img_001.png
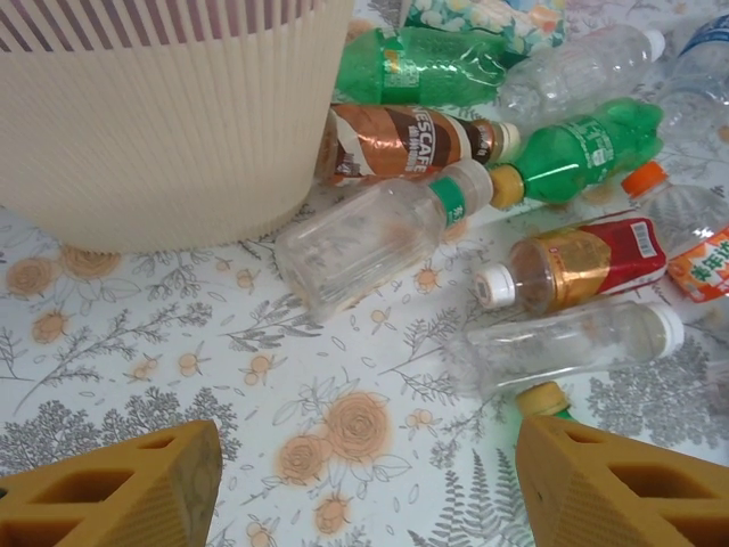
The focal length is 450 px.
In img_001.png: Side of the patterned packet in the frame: right.
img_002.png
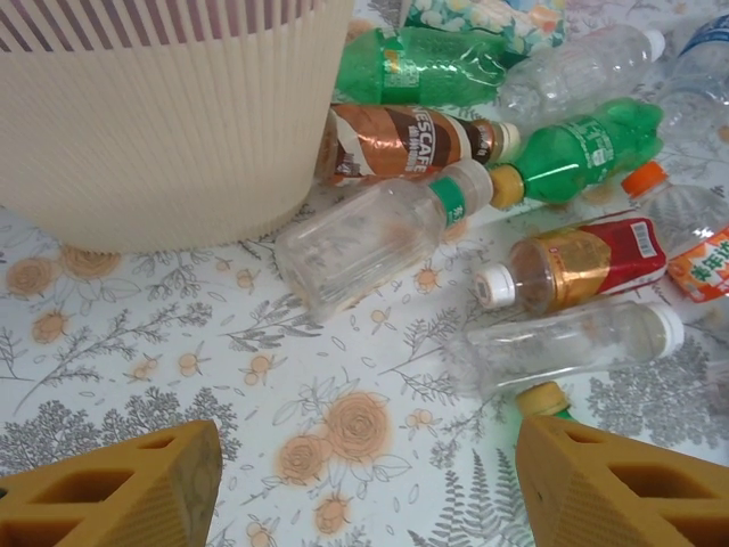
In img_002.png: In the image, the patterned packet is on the right.
